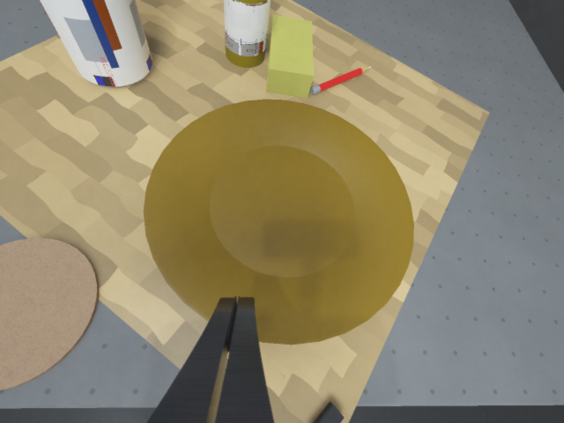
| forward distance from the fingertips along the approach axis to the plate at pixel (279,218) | 4.9 in. |
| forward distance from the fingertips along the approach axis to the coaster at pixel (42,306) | 2.1 in. |
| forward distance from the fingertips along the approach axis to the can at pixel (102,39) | 7.2 in. |
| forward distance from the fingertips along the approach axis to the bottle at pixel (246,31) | 9.5 in. |
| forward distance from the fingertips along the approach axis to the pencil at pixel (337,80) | 10.5 in. |
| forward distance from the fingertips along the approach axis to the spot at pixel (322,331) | 1.9 in. |
